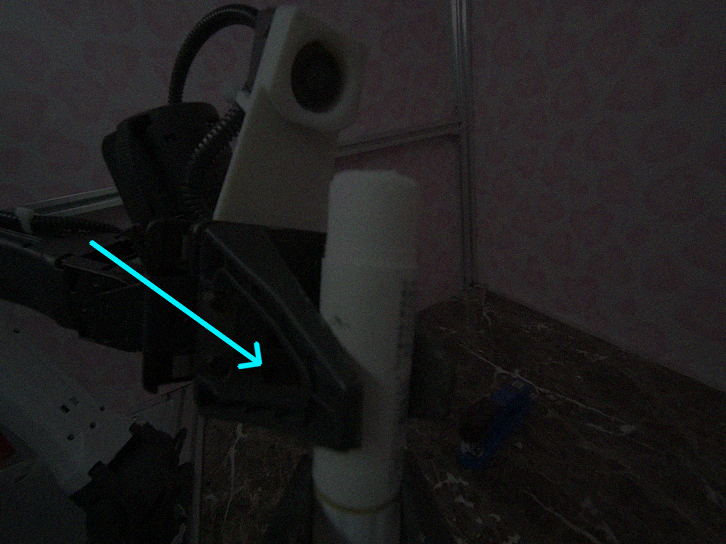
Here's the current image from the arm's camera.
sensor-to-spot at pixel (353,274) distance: 7 centimeters.
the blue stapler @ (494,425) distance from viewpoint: 42 centimeters.
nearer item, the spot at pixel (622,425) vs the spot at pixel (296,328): The spot at pixel (296,328).
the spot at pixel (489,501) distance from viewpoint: 36 centimeters.
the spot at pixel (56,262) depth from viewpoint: 19 centimeters.
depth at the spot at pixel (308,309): 8 centimeters.
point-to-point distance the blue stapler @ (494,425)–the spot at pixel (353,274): 44 centimeters.
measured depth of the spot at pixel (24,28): 43 centimeters.
